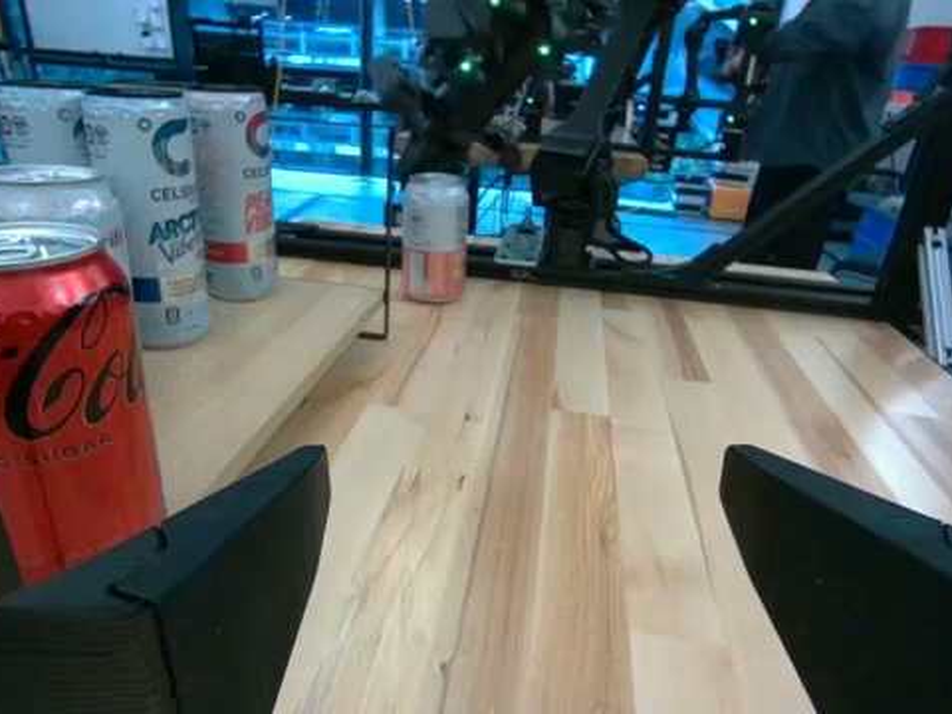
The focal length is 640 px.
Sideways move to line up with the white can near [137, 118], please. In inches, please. Left: 7.8 in
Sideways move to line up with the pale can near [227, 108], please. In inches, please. Left: 6.8 in
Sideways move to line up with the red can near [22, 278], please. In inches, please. Left: 5.8 in
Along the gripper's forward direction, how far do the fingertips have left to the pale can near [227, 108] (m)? Roughly 0.360 m
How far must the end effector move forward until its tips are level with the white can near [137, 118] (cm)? Roughly 29.0 cm
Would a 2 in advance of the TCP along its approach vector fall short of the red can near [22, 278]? Yes
